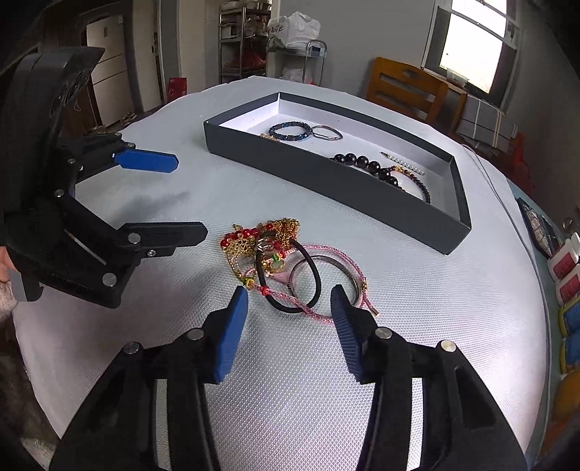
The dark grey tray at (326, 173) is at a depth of nineteen centimetres.
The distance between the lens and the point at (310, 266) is fifteen centimetres.
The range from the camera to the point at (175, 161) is eighteen centimetres.
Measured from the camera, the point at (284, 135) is twenty-seven centimetres away.
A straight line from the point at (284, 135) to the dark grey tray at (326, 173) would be twelve centimetres long.
